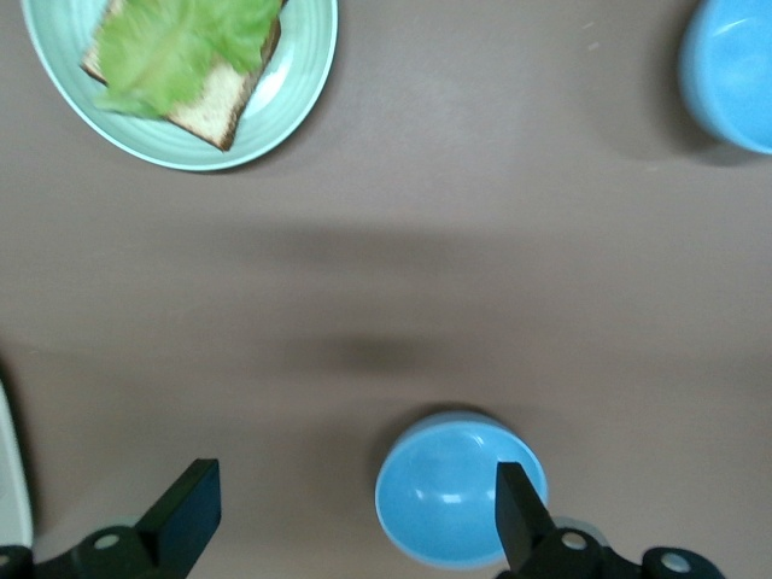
To place the blue bowl @ [436, 489] at the green bowl @ [60, 24], which direction across the image would it travel, left or right?
=> left
Should the blue bowl @ [436, 489] go down or up in the frame in order to reach the green bowl @ [60, 24]?
=> up
Picture the gripper moving 12cm forward the way it points: would its fingertips end up short of the blue bowl @ [436, 489]?
=> yep
